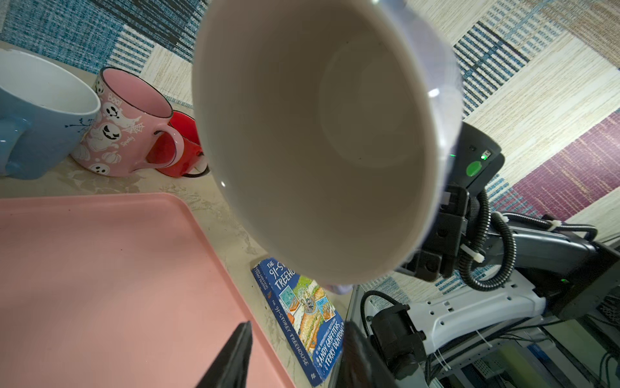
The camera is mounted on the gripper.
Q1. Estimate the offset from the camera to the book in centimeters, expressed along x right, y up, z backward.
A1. (2.1, -22.0, -38.9)

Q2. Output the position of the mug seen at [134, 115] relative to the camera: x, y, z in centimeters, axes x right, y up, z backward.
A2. (-20.3, 8.4, -27.1)

